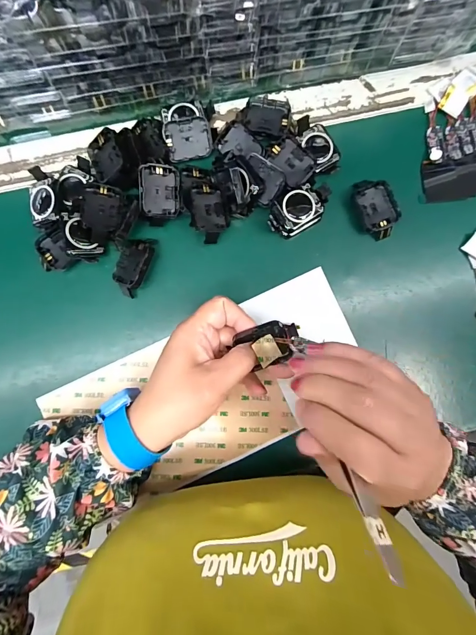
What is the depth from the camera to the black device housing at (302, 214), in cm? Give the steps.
Opposite edges: (269, 227), (329, 191)
Actual span across the line of sight ≈ 6.2 cm
Apparent span = √((329 - 269)² + (227 - 191)²) = 70 px
Focal length ≈ 330 px
Distance from the camera = focal length × actual span / apparent span = 330 × 6.2 / 70 = 29.2 cm
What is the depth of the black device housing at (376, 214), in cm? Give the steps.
Opposite edges: (365, 180), (388, 237)
Actual span across the line of sight ≈ 5.5 cm
Apparent span = √((388 - 365)² + (237 - 180)²) = 61 px
Distance from the camera = focal length × actual span / apparent span = 330 × 5.5 / 61 = 29.8 cm
